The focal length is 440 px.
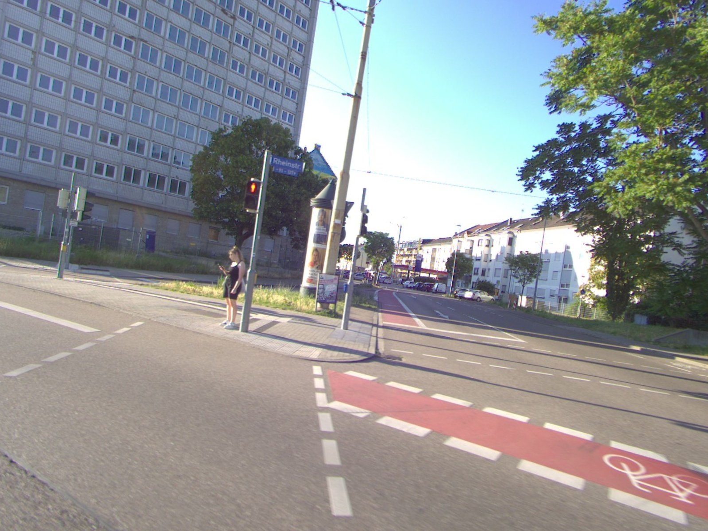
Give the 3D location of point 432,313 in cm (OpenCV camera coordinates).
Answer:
(396, 234, 2177)

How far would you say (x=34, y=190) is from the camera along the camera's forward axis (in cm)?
3567

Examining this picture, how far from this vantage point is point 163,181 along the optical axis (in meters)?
44.1

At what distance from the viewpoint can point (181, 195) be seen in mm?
45359

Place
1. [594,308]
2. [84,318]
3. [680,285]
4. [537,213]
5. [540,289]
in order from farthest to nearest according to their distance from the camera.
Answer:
[540,289] > [594,308] > [537,213] > [680,285] > [84,318]

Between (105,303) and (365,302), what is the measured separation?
12.7 metres

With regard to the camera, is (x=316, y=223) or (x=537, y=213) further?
(x=537, y=213)

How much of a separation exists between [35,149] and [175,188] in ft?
50.1

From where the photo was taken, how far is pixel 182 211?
43755mm

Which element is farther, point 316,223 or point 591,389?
point 316,223

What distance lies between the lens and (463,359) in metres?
8.98

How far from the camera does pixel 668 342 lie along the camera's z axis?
1877 cm

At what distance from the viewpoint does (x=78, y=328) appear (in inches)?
287

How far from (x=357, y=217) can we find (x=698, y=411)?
779cm

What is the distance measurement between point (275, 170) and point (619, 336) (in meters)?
19.8

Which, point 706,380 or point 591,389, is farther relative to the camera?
point 706,380

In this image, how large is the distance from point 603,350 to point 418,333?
6.86 metres

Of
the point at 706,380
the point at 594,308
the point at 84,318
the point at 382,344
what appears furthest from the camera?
the point at 594,308

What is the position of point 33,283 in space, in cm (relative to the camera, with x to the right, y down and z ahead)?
(-874, 49, 1213)

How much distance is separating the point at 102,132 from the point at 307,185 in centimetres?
2013

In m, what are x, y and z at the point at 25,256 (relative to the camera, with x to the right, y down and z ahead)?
(-16.65, -0.40, 22.56)

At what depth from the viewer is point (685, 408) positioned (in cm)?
683

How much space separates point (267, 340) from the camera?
8121mm
